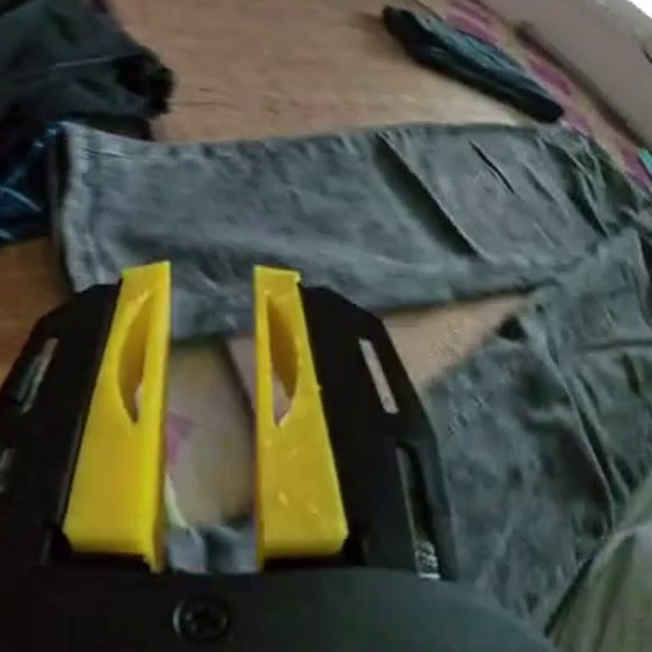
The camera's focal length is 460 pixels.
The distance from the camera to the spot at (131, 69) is 37.0 centimetres.
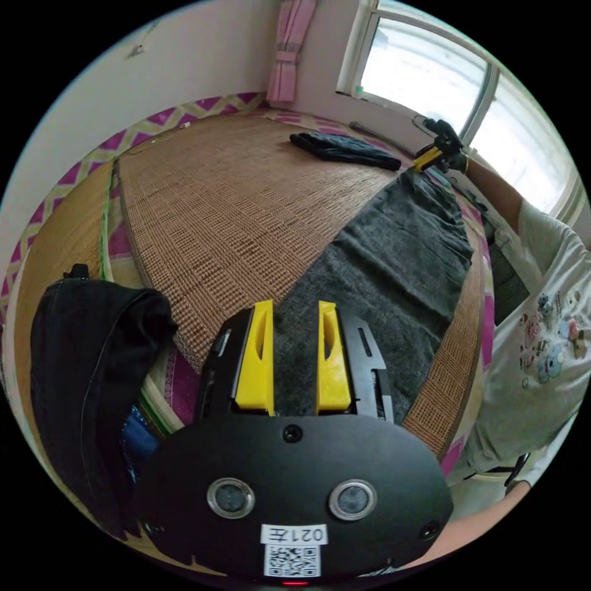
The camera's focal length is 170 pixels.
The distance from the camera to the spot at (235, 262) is 25.2 centimetres.
